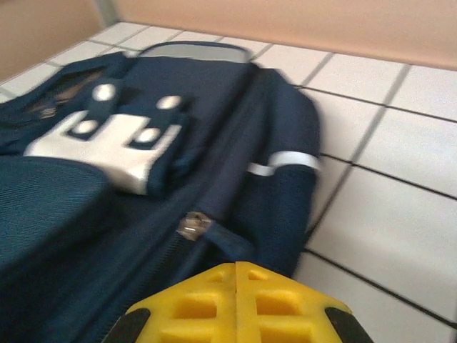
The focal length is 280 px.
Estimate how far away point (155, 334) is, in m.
0.055
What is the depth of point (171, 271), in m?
0.142
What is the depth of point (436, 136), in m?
0.267
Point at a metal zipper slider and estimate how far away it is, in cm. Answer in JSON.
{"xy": [194, 225], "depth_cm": 15.5}
